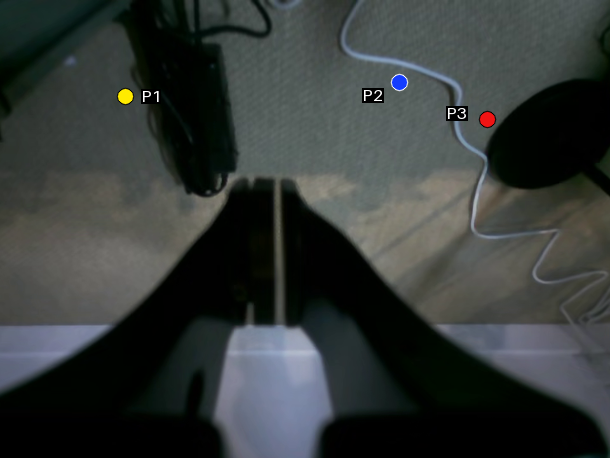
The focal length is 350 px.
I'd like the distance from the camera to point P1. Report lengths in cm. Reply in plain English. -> 21 cm.
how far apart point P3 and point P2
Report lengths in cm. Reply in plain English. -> Just about 8 cm.
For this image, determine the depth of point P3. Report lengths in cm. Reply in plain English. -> 26 cm, roughly.
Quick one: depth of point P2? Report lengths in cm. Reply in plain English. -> About 24 cm.
